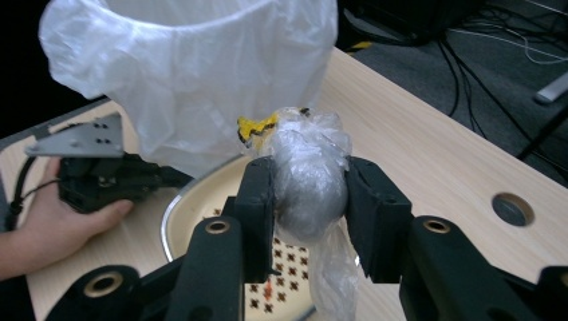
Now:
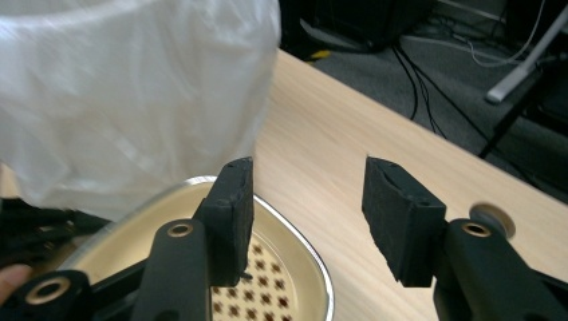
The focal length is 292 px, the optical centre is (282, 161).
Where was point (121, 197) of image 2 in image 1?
[204, 157]
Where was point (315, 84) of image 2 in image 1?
[358, 76]
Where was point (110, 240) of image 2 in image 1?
[202, 184]
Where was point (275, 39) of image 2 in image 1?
[333, 39]
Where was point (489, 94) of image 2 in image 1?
[539, 93]
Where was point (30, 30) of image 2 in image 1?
[178, 32]
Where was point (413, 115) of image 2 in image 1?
[452, 111]
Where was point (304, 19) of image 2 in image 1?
[348, 9]
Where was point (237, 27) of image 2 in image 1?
[307, 30]
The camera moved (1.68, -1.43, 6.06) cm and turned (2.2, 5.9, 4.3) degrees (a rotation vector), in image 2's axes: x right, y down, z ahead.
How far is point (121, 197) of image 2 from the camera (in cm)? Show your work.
Match in image 1: (204, 157)
Lens distortion: small
Without the rotation = (204, 157) rotated by (-2.2, -5.9, -4.3) degrees = (171, 175)
Parallax in x = 171 - 121 = 50 px
Pixels from centre = 171 - 282 = -111 px
Depth = (focal length * move right - pixels from centre * move ahead) / parallax = (292 * 1.68 - (-111) * 6.06) / 50 = (490.56 - (-672.66)) / 50 = 1163.22 / 50 = 23.3 cm
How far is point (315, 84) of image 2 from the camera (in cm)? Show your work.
Match in image 1: (358, 76)
Lens distortion: small
Without the rotation = (358, 76) rotated by (-2.2, -5.9, -4.3) degrees = (320, 85)
Parallax in x = 320 - 315 = 5 px, too small to triangulate
Estimated depth ~ 49.1 cm
